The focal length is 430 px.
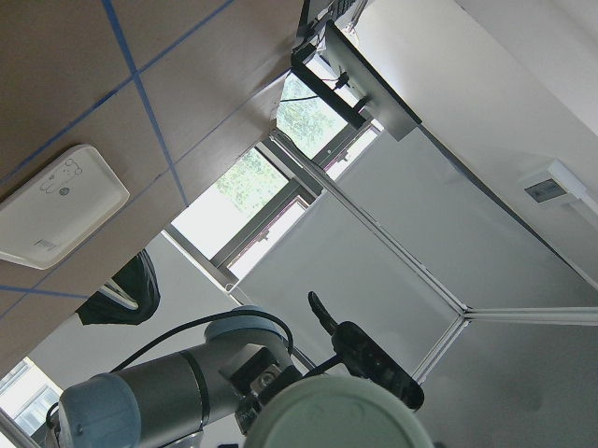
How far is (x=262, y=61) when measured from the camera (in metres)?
0.957

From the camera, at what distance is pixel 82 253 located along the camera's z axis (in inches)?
39.29

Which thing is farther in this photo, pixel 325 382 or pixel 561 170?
pixel 561 170

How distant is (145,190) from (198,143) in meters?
0.168

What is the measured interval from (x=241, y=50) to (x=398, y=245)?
2.950ft

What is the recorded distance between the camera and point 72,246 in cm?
91.0

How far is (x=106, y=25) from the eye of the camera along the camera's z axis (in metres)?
0.509

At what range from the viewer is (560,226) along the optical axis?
9.570ft

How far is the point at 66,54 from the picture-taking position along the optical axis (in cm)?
49.5

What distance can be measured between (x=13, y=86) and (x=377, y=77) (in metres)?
0.755

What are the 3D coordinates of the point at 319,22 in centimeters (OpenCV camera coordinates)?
(5.7, -58.2, 124.2)

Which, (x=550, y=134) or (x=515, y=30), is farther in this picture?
(x=550, y=134)

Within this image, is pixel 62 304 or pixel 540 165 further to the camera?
pixel 540 165

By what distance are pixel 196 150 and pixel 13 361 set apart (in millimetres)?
800

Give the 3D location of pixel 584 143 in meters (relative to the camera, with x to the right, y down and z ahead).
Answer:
(1.502, -0.435, 2.273)

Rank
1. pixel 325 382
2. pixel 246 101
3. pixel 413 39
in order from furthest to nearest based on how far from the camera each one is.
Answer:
pixel 413 39 → pixel 246 101 → pixel 325 382

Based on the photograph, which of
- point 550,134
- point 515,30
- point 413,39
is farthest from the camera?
point 413,39

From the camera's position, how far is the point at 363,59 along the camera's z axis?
100.3 centimetres

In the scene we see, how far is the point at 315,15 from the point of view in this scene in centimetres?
111.1

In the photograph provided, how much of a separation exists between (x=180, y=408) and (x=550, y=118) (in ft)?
8.202

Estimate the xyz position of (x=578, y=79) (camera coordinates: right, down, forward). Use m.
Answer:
(1.407, -0.736, 2.170)

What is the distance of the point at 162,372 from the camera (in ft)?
1.404

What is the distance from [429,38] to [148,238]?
2.010 meters
